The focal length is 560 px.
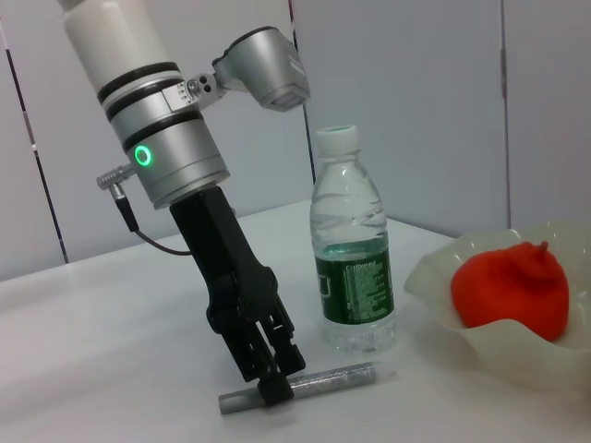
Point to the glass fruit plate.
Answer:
(434, 282)

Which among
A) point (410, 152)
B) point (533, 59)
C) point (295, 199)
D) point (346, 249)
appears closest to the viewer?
point (346, 249)

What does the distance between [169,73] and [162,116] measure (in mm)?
28

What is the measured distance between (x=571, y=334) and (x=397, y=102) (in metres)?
0.377

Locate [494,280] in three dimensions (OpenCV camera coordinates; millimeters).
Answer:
(143, 43, 417)

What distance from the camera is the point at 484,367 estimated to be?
1.318 feet

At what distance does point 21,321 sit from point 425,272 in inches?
16.96

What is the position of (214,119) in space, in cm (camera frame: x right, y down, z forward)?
(-13.2, -15.6, 84.7)

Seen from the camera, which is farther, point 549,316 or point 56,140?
point 56,140

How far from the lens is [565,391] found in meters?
0.361

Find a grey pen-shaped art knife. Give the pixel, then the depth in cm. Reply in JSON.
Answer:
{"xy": [332, 378], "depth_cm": 39.6}

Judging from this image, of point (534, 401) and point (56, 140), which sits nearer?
point (534, 401)

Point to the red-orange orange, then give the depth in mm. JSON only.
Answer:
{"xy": [508, 286], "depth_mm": 413}

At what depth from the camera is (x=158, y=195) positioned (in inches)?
13.61

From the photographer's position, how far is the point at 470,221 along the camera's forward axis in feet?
2.123

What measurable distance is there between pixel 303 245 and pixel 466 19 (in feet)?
1.051

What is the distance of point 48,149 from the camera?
759 millimetres

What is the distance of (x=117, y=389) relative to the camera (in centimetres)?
44.3

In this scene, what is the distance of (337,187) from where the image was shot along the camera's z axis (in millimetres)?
410

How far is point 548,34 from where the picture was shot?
50.1 centimetres

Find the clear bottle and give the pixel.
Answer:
(353, 268)
